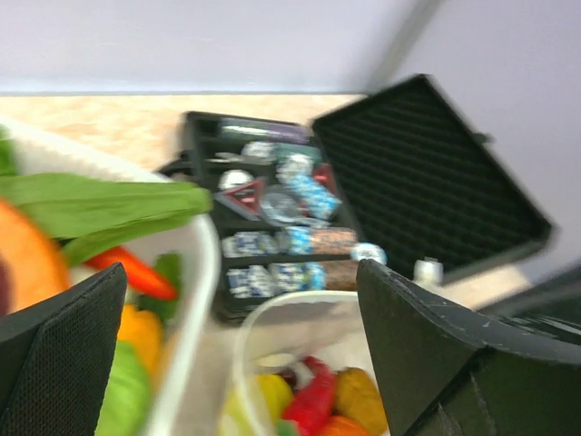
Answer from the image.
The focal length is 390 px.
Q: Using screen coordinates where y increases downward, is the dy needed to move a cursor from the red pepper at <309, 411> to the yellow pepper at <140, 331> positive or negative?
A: negative
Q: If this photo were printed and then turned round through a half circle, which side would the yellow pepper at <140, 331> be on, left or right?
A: right
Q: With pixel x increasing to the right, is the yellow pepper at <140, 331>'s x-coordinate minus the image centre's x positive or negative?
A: negative
